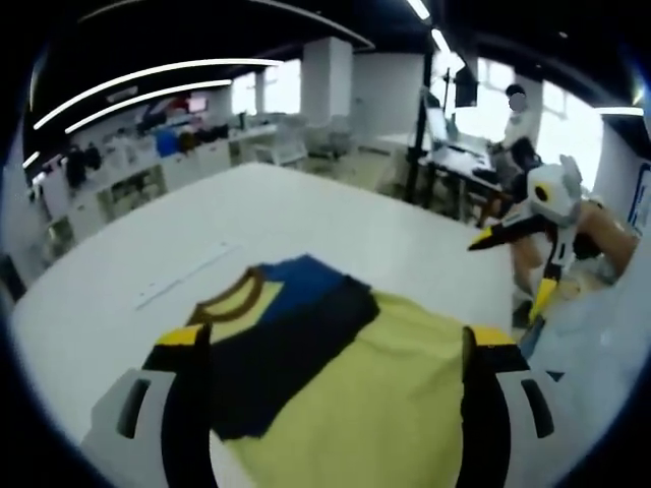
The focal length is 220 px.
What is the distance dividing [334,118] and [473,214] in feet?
8.46

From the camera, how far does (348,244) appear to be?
18.45 inches

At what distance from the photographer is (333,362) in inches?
9.73

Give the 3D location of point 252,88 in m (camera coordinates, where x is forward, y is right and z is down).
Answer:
(4.818, -2.316, -4.267)

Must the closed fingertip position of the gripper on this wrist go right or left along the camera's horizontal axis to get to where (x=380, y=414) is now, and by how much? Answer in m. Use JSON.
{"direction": "right", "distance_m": 0.058}

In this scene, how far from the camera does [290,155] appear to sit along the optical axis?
85.33 inches

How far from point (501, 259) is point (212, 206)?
850mm

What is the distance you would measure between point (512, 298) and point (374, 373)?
0.33 meters

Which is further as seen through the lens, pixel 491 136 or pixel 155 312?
pixel 491 136

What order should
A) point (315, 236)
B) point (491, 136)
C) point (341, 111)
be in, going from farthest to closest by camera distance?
point (341, 111) → point (491, 136) → point (315, 236)

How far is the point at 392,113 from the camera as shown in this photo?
3.84m

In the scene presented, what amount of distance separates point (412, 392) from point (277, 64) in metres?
6.41

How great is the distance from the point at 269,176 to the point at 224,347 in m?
0.73

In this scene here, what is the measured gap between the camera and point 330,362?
24.7cm

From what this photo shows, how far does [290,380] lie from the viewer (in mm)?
220

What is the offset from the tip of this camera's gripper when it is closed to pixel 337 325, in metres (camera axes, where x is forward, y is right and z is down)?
(0.168, 0.008, 0.076)

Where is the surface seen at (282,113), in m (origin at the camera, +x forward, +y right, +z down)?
(3.772, -1.034, -2.511)

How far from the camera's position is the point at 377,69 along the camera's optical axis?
11.365 ft

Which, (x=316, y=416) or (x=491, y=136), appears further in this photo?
(x=491, y=136)

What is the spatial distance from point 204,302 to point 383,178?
10.158 feet

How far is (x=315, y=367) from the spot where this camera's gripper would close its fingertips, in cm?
16.3

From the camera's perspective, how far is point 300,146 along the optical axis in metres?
2.27

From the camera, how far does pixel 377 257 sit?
0.43 m

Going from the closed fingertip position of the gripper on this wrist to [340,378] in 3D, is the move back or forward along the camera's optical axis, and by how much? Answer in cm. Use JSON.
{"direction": "forward", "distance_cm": 10.4}

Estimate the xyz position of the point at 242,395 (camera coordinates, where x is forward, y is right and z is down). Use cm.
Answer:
(19.1, -10.9, 19.1)

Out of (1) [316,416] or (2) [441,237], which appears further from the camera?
(2) [441,237]

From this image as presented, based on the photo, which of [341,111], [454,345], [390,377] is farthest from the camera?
[341,111]
